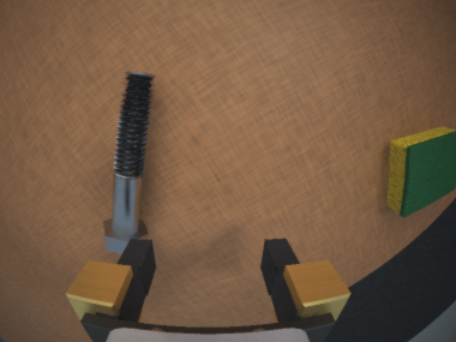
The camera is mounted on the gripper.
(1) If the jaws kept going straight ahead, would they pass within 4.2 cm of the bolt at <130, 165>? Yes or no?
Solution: no
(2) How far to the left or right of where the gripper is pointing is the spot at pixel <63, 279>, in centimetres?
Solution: left by 16.7 cm
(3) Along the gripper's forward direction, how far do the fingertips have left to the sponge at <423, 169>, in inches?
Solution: 0.4 in
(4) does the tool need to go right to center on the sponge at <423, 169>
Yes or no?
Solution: yes
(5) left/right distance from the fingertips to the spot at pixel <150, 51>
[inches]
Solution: left by 1.5 in
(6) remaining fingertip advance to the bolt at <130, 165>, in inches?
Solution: 0.8 in
